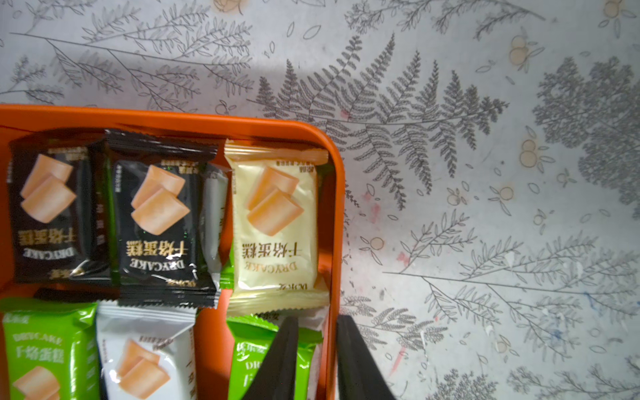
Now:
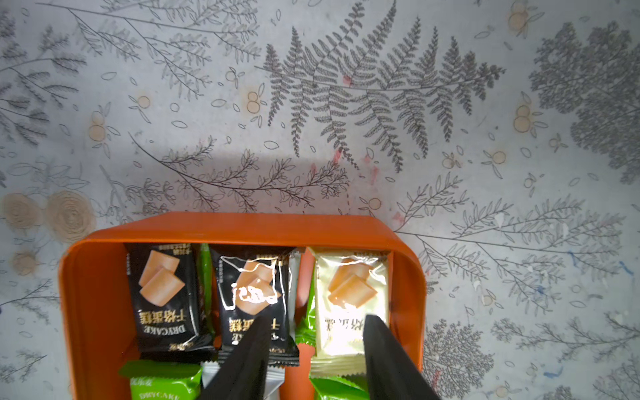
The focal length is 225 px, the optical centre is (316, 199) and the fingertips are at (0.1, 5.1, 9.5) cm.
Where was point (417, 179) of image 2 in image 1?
[422, 216]
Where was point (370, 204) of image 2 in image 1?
[372, 244]
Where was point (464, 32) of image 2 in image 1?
[465, 66]
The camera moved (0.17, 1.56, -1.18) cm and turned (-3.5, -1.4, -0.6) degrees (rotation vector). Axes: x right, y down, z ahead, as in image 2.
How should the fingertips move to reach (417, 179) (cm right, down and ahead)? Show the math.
Same point in image 1: (422, 216)
Lens distortion: small
Corrected for the turn = (422, 216) rotated by (3.5, 1.4, 0.6) degrees = (428, 203)
Parallax in y = 203 − 179 = 24 px
Pixels from centre = 203 − 199 = 4 px
Depth = (focal length × move down − pixels from centre × move ahead) ÷ parallax = (225 × 1.56 − 4 × (-1.18)) ÷ 24 = (351 − (-4.72)) ÷ 24 = 355.72 ÷ 24 = 14.8 cm
Right of the camera = (x − centre x) × depth ÷ focal length = (417 − 316) × 14.8 ÷ 225 = 6.6 cm
Down from the camera = (y − centre y) × depth ÷ focal length = (179 − 199) × 14.8 ÷ 225 = -1.3 cm
Offset = (right, down, depth) − fingertips = (6.6, -1.3, 14.8) − (0.1, 5.1, 9.5) = (6.5, -6.4, 5.3) cm
If I closed now, would that point be between the fingertips? no
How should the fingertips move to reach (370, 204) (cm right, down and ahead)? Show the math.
Same point in image 1: (372, 244)
Lens distortion: small, but non-square pixels can throw off triangulation
Depth by eye ≈ 16.0 cm
Right of the camera = (x − centre x) × depth ÷ focal length = (370 − 316) × 16.0 ÷ 225 = 3.8 cm
Down from the camera = (y − centre y) × depth ÷ focal length = (204 − 199) × 16.0 ÷ 225 = 0.4 cm
Offset = (right, down, depth) − fingertips = (3.8, 0.4, 16.0) − (0.1, 5.1, 9.5) = (3.7, -4.7, 6.5) cm
If I closed now, would that point be between the fingertips? no
